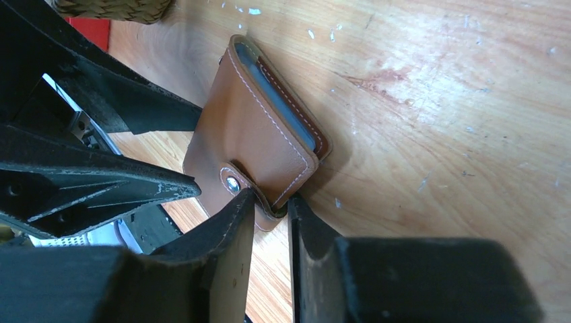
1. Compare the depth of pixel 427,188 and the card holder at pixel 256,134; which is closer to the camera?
pixel 427,188
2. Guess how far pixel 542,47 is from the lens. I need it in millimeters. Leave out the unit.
72
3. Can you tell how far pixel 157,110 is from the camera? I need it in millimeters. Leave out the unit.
174
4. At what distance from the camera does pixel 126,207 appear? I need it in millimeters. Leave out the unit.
160
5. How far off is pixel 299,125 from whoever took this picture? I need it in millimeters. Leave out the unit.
128
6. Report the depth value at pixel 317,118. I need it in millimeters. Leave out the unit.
129
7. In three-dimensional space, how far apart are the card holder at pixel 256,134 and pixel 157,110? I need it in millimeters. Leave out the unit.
75
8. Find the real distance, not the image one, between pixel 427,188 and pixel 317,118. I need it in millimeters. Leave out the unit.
53
